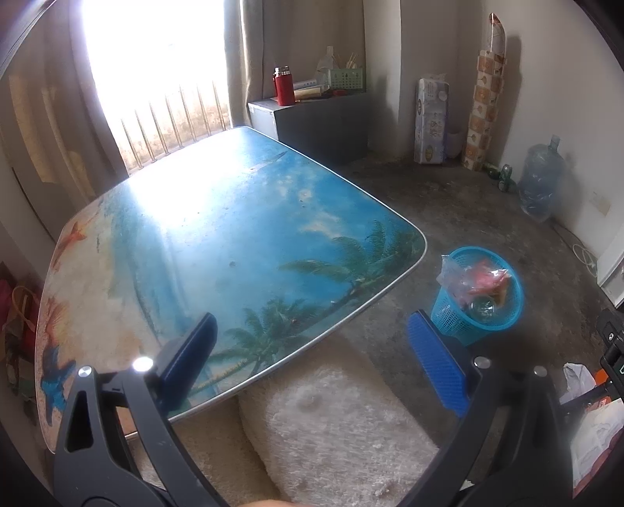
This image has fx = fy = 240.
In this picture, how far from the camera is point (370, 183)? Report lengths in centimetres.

117.0 centimeters

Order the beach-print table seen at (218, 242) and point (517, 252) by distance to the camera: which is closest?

the beach-print table seen at (218, 242)

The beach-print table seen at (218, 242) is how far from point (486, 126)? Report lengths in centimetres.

154.2 centimeters

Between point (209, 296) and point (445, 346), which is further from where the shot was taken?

point (209, 296)

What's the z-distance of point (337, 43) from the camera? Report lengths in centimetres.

97.7 centimeters

